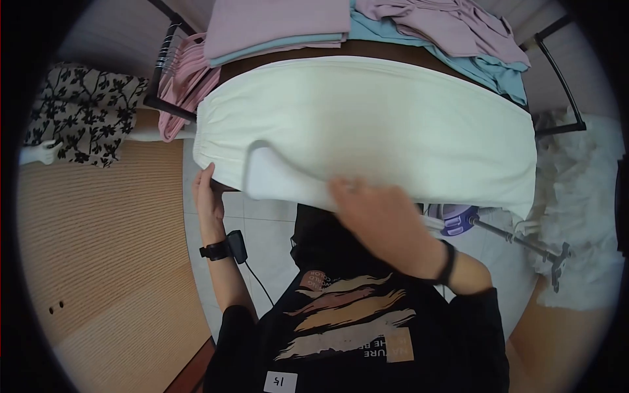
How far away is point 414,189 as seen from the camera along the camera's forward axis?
0.337 m

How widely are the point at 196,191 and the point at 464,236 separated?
4.874 feet

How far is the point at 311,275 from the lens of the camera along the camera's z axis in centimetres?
35.0

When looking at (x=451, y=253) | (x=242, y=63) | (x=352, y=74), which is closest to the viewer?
(x=451, y=253)

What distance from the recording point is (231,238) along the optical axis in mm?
385

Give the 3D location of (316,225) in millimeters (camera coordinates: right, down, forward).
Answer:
(-23, 51, 526)

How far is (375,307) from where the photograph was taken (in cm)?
25.9

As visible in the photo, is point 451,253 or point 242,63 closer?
point 451,253

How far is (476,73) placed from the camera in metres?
0.272

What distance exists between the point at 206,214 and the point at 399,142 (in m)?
0.391

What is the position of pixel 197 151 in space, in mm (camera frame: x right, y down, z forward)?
(-282, -120, 368)

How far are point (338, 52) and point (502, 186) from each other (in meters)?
0.452

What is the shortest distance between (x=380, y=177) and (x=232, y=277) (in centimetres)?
35.7

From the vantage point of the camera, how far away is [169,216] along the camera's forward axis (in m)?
1.123

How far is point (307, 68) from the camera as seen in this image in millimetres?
310

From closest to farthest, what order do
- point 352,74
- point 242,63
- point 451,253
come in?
point 451,253, point 352,74, point 242,63

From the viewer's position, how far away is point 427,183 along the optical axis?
0.332 meters

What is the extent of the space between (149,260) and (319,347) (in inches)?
55.02

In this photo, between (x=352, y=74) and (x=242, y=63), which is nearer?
(x=352, y=74)

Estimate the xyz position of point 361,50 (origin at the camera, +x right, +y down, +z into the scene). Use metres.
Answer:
(0.071, -0.305, 0.306)

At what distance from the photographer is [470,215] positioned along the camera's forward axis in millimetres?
799

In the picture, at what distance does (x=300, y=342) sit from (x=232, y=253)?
0.260 meters

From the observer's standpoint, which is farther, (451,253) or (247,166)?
(247,166)
